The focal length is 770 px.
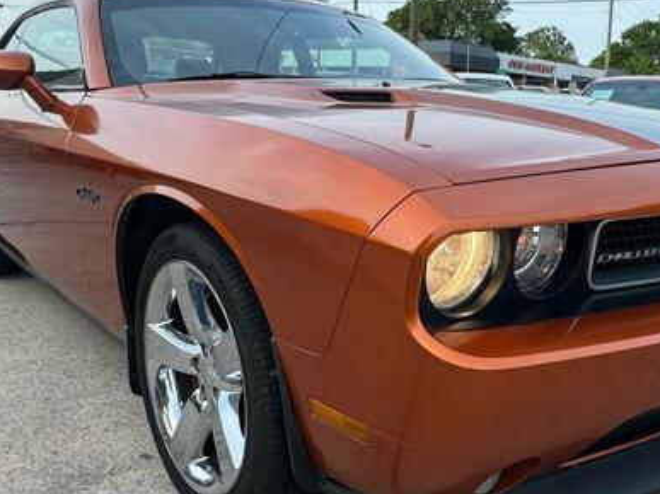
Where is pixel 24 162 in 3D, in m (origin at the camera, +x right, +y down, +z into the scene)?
(-1.11, -0.31, 2.97)

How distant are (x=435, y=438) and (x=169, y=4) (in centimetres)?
206

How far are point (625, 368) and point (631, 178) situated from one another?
1.18ft

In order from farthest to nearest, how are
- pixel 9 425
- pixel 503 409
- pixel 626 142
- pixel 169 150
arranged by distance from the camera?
pixel 9 425
pixel 169 150
pixel 626 142
pixel 503 409

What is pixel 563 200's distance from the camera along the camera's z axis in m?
1.32

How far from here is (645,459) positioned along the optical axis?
5.22ft

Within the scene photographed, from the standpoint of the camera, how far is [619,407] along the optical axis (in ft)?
4.65

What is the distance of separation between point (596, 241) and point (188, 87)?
1.47 metres

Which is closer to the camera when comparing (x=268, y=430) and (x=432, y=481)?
(x=432, y=481)

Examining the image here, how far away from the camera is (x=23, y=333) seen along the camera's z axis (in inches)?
138

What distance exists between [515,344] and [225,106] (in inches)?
43.3

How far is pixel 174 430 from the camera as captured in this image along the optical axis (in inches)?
81.9

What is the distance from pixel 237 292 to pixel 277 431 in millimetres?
311

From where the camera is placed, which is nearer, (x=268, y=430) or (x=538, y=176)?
(x=538, y=176)

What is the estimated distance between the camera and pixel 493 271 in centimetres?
133

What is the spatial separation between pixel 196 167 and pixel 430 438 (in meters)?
0.85

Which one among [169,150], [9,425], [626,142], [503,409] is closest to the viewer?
[503,409]

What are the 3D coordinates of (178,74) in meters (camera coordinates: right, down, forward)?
(-0.49, -0.56, 2.59)

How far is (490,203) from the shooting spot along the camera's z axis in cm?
127

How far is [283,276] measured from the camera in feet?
4.93

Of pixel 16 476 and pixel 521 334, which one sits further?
pixel 16 476

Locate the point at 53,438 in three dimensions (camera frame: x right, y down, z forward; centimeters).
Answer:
(-86, 60, 249)

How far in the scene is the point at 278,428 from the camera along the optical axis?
1663 millimetres
